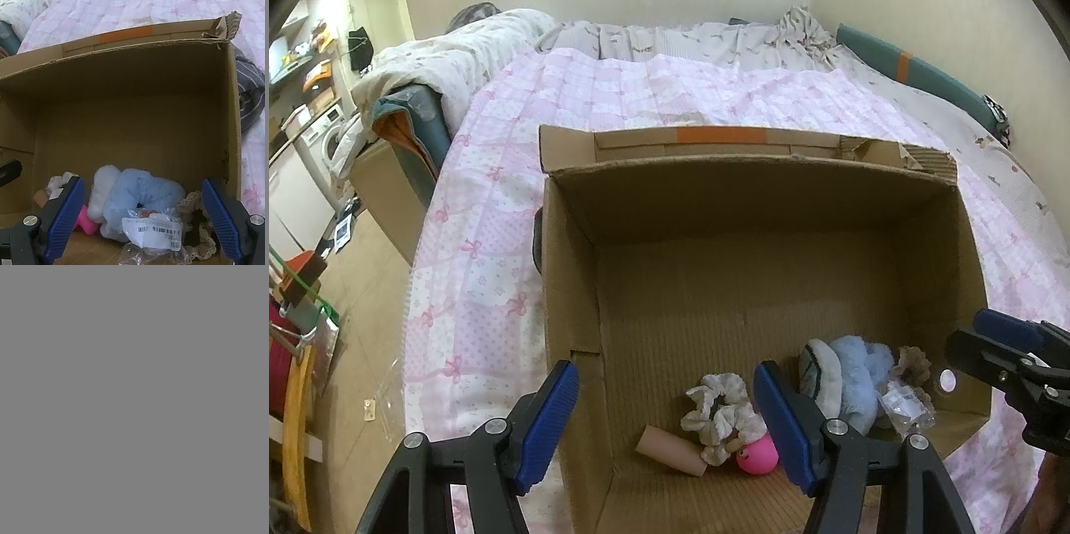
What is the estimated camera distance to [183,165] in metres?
0.216

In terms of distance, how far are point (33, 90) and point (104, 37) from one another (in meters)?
0.163

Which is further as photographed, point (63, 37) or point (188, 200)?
point (63, 37)

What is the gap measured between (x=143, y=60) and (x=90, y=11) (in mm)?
574

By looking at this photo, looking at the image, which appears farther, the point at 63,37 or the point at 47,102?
the point at 63,37

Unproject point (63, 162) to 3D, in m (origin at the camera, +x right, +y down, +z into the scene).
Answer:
(-0.099, 0.042, 0.275)

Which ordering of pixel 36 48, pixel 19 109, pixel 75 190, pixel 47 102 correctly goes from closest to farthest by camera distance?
pixel 75 190 < pixel 19 109 < pixel 47 102 < pixel 36 48

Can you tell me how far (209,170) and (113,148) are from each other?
118 millimetres

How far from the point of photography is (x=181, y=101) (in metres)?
0.230

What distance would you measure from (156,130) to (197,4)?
43.0cm

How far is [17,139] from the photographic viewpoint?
267 millimetres

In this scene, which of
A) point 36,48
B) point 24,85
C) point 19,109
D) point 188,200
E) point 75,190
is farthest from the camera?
point 36,48

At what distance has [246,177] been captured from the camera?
0.202 meters

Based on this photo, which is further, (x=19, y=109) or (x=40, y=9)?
(x=40, y=9)

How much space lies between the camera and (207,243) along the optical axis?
164mm

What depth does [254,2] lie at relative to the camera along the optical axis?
0.407 metres

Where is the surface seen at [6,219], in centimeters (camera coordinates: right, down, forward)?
(-17.4, 11.9, 21.7)

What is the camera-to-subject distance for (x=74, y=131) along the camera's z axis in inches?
10.93

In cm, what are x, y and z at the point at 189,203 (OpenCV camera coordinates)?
(5.4, 6.9, 18.2)

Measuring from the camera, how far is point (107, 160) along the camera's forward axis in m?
0.251

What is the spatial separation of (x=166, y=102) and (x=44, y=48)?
0.244m

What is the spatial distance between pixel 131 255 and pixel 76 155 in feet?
0.511

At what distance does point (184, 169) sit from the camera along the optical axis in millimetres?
214
